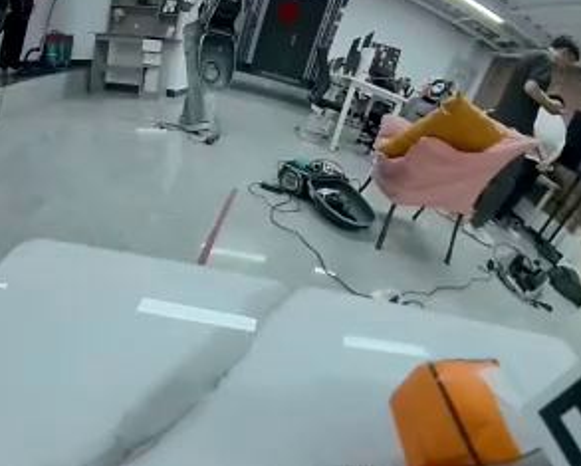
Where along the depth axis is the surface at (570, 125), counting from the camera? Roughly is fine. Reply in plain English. Depth: 273 cm.
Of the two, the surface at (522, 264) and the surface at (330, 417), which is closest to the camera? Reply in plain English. The surface at (330, 417), by the look of it.
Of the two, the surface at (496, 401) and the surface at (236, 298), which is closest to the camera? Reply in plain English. The nearer one is the surface at (496, 401).
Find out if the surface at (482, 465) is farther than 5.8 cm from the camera yes
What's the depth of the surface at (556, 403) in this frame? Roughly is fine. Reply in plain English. Estimated at 8 cm.
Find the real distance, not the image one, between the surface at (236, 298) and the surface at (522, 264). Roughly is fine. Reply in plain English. Approximately 224 cm.
